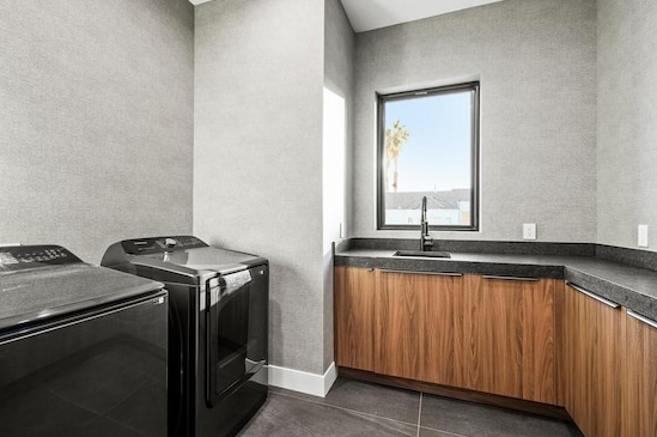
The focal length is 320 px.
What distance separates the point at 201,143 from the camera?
2413 mm

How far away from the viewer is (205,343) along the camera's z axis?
58.0 inches

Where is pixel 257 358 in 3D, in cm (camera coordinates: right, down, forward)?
(-43, 84, 191)

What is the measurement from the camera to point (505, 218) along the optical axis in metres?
2.45

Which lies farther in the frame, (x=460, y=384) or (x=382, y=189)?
(x=382, y=189)

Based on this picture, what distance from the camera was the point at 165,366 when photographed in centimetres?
121

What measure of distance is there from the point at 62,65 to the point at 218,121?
961mm

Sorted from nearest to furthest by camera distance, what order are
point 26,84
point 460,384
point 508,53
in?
point 26,84 → point 460,384 → point 508,53

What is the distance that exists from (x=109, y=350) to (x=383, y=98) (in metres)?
2.68

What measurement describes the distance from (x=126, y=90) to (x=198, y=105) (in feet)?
1.91

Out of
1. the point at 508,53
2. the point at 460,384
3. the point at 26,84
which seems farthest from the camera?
the point at 508,53

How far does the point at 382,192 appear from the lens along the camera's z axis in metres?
2.88

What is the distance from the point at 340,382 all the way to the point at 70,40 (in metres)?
2.61

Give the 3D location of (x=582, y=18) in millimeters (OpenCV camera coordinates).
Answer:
(1754, -1390, 2312)

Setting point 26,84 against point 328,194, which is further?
point 328,194

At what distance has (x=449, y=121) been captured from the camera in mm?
2743

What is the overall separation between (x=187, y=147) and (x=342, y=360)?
1.93 meters

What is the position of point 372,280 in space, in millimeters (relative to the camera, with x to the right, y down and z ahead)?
(293, 420, 2204)

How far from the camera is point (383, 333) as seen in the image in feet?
7.15

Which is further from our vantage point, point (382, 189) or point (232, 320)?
point (382, 189)

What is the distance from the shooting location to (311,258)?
210cm

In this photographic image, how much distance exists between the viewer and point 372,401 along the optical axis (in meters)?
2.05

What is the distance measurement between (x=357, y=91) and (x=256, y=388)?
2.40m
